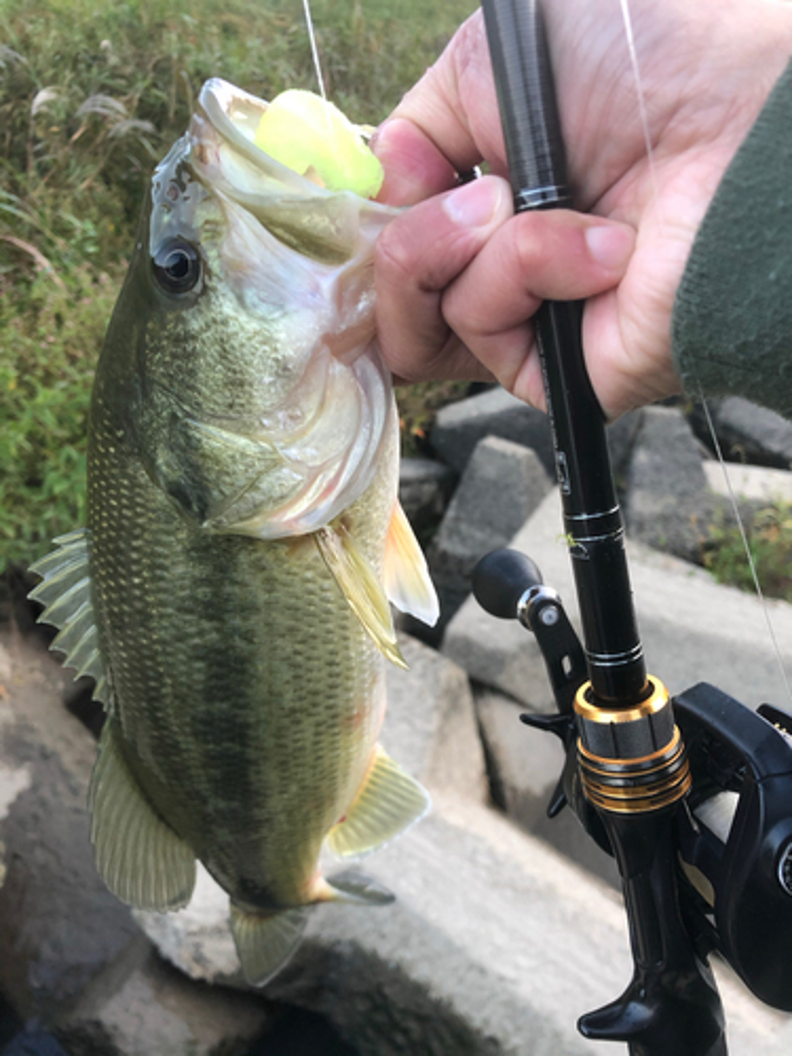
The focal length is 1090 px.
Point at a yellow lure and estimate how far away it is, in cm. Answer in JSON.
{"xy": [317, 142], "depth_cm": 33.2}
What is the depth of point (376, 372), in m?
0.385
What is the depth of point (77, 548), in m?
0.447
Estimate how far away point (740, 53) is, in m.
0.322
